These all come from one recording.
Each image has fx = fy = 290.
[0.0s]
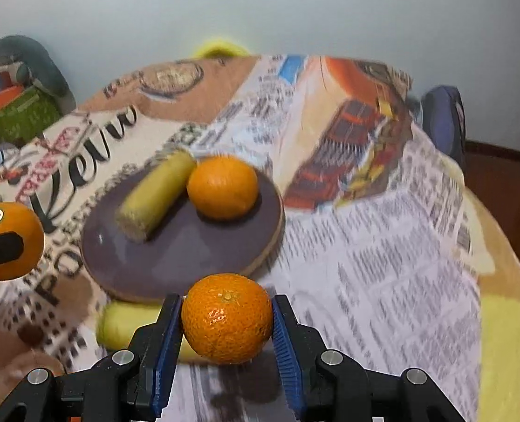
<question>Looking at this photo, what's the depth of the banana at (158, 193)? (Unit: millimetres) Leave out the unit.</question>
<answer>260</answer>
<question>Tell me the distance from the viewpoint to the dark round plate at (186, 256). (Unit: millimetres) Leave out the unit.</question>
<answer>240</answer>
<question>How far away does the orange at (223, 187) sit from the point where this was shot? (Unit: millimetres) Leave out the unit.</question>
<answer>245</answer>
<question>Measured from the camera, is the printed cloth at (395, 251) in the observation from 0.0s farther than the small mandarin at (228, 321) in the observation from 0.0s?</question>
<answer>Yes</answer>
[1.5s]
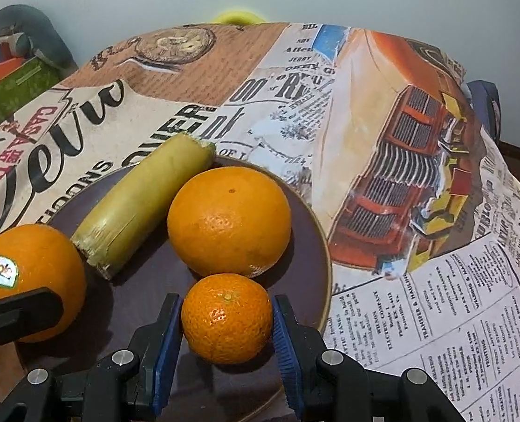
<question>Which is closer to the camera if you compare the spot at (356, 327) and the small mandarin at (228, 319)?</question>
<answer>small mandarin at (228, 319)</answer>
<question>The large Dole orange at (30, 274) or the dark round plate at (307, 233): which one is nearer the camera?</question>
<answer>large Dole orange</answer>
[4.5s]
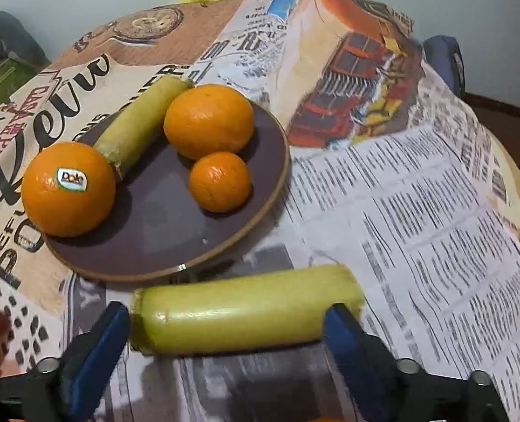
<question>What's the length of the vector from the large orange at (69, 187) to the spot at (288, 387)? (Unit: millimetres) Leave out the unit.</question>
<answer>161</answer>
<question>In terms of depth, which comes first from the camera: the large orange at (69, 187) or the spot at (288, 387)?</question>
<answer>spot at (288, 387)</answer>
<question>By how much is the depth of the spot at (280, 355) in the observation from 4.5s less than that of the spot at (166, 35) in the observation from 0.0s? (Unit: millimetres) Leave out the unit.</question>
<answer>995</answer>
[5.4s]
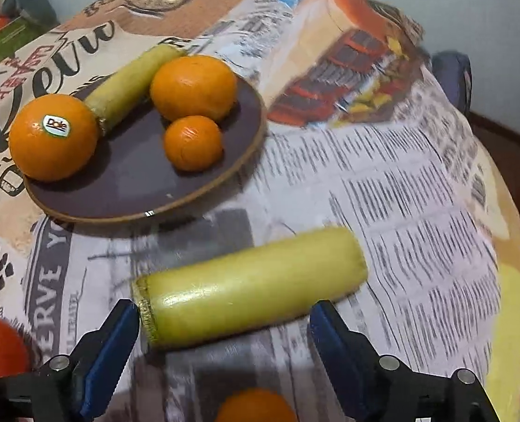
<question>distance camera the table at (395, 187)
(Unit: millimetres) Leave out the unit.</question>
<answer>188</answer>
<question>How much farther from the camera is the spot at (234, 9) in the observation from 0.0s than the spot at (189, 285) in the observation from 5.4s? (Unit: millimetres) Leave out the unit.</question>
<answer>928</answer>
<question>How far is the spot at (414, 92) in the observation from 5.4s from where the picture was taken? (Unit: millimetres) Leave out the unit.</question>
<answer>274</answer>
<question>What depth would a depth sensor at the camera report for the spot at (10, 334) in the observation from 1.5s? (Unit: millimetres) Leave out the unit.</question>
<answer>71</answer>
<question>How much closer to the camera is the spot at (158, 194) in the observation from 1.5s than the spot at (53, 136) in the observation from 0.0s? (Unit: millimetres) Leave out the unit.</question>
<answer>254</answer>
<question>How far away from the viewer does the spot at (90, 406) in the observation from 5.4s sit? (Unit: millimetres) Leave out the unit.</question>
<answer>53</answer>
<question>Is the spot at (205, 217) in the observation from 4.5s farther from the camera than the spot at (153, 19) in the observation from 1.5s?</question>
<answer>No</answer>
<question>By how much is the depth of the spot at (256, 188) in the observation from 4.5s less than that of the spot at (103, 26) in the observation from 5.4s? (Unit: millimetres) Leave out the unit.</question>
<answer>143</answer>
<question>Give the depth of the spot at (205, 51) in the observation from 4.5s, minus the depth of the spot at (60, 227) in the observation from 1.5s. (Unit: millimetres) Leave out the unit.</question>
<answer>193</answer>
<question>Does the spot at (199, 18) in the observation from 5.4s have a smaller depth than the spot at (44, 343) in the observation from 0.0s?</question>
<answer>No</answer>
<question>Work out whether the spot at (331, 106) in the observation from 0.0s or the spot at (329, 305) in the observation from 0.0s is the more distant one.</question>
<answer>spot at (331, 106) in the observation from 0.0s</answer>
